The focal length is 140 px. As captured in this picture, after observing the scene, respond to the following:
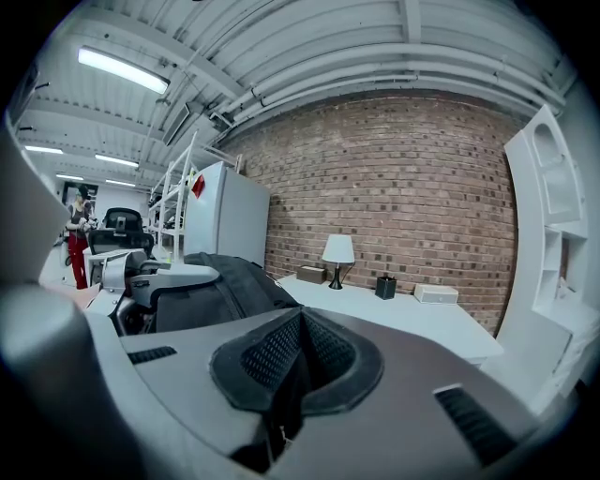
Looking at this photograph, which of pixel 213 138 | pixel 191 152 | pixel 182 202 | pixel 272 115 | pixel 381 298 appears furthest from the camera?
pixel 213 138

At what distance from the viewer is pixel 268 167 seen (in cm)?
140.5

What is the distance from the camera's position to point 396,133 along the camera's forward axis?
32.79 inches

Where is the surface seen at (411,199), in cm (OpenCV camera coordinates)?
(75.2, -26.9, 81.1)

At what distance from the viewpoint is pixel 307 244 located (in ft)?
3.849

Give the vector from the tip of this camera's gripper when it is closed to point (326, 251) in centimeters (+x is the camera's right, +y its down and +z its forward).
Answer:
(17.1, 3.3, 79.5)

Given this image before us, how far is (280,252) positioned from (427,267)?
3.820ft

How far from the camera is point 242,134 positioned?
169.7 cm

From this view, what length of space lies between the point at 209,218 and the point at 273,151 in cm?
103.5

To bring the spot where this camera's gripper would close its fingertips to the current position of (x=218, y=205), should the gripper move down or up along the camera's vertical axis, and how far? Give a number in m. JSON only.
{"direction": "up", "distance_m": 0.265}

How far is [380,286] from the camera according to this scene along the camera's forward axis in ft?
2.510

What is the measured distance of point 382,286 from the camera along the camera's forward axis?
75.0 centimetres

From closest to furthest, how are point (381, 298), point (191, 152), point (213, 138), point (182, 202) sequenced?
point (381, 298), point (191, 152), point (182, 202), point (213, 138)

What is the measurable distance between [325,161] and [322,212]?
1.459 feet

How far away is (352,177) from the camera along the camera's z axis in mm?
1007

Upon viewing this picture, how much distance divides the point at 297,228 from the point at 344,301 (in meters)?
0.714

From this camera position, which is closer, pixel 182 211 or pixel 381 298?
pixel 381 298

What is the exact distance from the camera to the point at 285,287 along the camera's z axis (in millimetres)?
880

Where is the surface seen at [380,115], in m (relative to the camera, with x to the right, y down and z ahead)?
(0.667, -1.039, 0.881)

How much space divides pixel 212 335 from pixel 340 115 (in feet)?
5.233

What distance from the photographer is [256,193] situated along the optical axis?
1125 mm

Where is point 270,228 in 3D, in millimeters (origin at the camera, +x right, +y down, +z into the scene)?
(-300, -98, 1357)

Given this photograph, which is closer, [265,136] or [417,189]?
[417,189]

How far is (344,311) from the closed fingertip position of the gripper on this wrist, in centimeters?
61.4

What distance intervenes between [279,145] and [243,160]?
58.8 cm

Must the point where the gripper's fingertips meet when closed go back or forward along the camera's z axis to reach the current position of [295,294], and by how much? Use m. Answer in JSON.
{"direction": "forward", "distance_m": 0.674}

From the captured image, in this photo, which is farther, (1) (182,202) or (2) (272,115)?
(2) (272,115)
